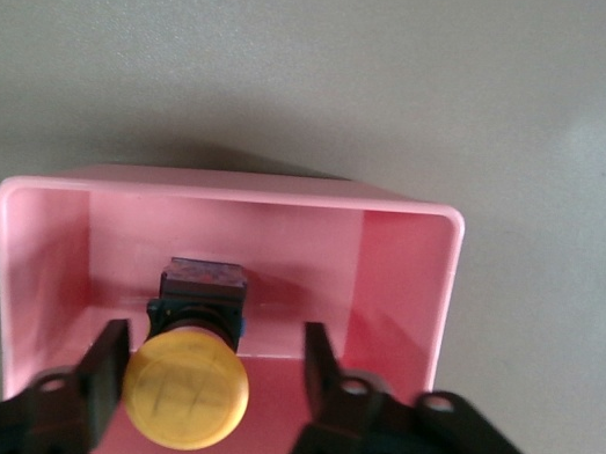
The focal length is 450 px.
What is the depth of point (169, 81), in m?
0.195
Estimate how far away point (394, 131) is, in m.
0.207
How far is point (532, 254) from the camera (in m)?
0.226
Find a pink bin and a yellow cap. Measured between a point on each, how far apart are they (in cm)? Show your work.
Pink bin: at (353, 257), depth ≈ 21.7 cm
Yellow cap: at (185, 387), depth ≈ 13.3 cm
Gap across the image ≈ 7.3 cm
Depth gap = 21.7 - 13.3 = 8.4 cm
Straight-line distance = √(gap across the image² + depth gap²) = √(7.3² + 8.4²) = 11.1 cm
